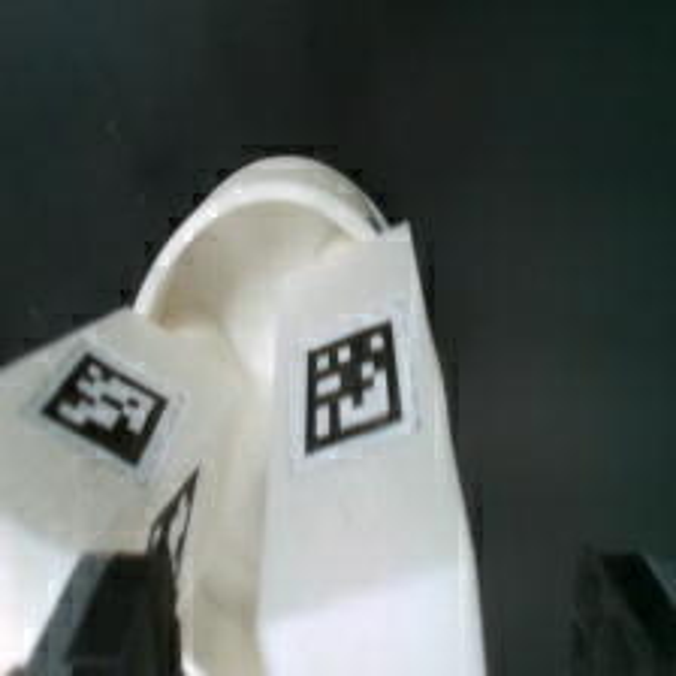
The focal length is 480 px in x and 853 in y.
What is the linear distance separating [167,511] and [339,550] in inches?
1.87

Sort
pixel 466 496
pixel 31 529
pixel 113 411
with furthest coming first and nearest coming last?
pixel 466 496, pixel 113 411, pixel 31 529

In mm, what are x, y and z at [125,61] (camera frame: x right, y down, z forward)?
(-69, -49, 153)

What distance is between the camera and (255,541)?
0.174 m

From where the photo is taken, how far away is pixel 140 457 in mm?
104

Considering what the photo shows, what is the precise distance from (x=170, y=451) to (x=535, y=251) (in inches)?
4.86

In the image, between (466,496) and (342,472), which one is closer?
(342,472)

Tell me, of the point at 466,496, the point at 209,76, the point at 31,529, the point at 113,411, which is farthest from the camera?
the point at 466,496

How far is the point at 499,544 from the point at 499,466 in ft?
0.063

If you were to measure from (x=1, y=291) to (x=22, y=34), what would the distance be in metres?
0.050

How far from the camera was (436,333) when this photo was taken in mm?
170

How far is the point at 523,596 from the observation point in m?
0.190

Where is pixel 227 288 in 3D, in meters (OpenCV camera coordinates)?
(-0.038, -0.008, 0.157)

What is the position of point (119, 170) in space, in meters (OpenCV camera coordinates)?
(-0.074, -0.030, 0.159)

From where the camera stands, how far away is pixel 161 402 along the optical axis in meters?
0.119

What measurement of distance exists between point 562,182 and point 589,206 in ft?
0.036

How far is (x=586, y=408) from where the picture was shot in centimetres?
17.6

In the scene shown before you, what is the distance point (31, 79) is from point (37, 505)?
10.3 centimetres

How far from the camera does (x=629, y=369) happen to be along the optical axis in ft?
0.568

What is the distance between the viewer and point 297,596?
0.259 feet

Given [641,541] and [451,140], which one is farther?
[641,541]

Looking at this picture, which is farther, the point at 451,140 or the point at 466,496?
the point at 466,496

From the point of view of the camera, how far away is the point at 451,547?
76 millimetres
